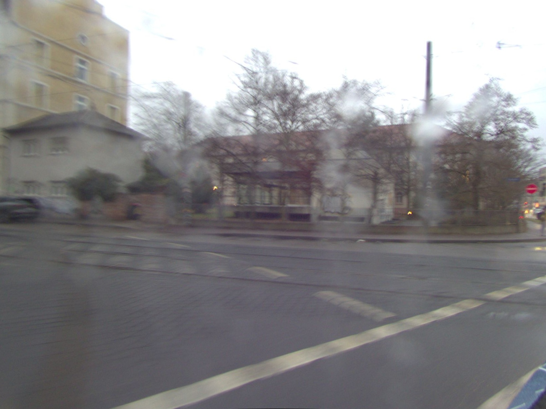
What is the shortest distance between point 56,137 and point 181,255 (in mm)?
21550

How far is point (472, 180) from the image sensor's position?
62.9 feet

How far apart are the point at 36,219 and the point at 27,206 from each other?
5.24ft

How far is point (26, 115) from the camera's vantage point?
28698 millimetres

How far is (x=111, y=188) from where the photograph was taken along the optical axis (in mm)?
22231

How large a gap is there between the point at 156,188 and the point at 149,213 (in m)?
3.56

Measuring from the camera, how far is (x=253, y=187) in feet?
75.2

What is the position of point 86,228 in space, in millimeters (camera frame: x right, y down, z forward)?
(-9568, 1184, 17519)

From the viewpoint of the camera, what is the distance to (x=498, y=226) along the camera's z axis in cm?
1951

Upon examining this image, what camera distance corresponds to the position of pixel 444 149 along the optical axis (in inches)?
831

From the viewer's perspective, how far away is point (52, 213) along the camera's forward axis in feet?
82.1

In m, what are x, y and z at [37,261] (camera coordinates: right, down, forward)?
(-5.51, 1.28, 8.01)

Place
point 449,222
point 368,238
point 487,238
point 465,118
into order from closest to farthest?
point 368,238, point 487,238, point 449,222, point 465,118

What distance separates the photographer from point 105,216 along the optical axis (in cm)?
2274

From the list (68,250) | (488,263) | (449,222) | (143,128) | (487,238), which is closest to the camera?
(488,263)

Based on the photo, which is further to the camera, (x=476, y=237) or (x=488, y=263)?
(x=476, y=237)

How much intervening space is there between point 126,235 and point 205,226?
18.1 feet

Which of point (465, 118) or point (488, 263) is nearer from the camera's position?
point (488, 263)

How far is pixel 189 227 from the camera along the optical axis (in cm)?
1902

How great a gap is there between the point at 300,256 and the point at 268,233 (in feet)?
20.7

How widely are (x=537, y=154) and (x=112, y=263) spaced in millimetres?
24307

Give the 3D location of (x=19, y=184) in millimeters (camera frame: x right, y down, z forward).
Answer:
(-19768, -1521, 26727)

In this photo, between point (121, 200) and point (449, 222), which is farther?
point (121, 200)
